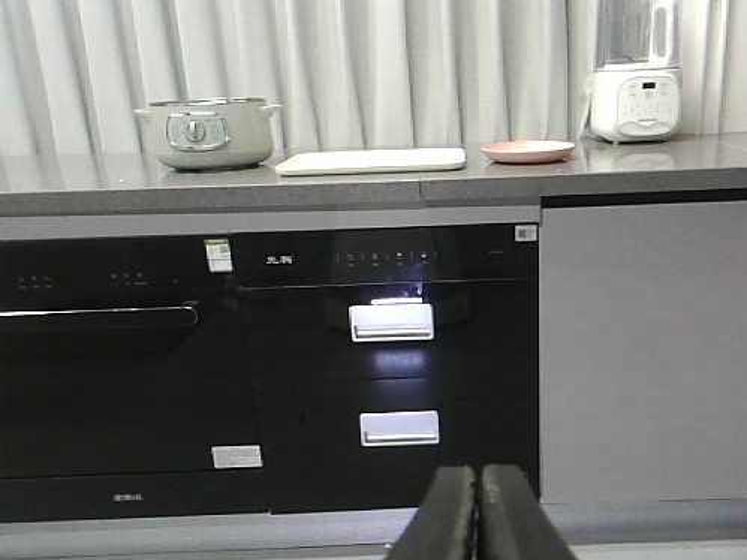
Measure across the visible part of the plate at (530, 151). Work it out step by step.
Real size ≈ 18.2 cm
Opposite edges: (484, 151), (571, 151)
Size in the image = 571 - 484 = 87 px
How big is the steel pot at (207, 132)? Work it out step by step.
Real size ≈ 25.0 cm
Opposite edges: (145, 136), (269, 130)
Size in the image = √((269 - 145)² + (136 - 130)²) = 124 px
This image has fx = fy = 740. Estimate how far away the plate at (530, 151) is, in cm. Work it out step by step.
Distance = focal length · real size / size in the image = 740 · 18.2 / 87 = 154.8 cm
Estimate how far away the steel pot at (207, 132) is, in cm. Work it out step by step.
Distance = focal length · real size / size in the image = 740 · 25.0 / 124 = 149.2 cm
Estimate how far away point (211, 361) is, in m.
1.492
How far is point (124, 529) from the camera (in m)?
1.638
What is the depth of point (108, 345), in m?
1.472
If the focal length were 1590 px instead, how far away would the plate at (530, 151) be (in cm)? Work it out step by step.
Distance = focal length · real size / size in the image = 1590 · 18.2 / 87 = 332.6 cm
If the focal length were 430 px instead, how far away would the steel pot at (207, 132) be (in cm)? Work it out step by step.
Distance = focal length · real size / size in the image = 430 · 25.0 / 124 = 86.7 cm
